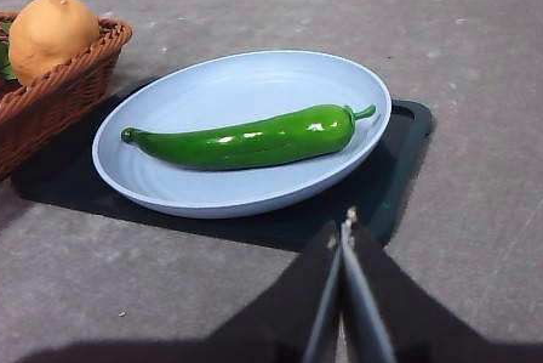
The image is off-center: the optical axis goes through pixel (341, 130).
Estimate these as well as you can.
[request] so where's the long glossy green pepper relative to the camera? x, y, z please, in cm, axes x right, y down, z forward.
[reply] (-5.8, 0.5, 34.3)
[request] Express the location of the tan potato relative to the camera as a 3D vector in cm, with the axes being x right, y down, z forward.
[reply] (-20.7, -7.0, 39.4)
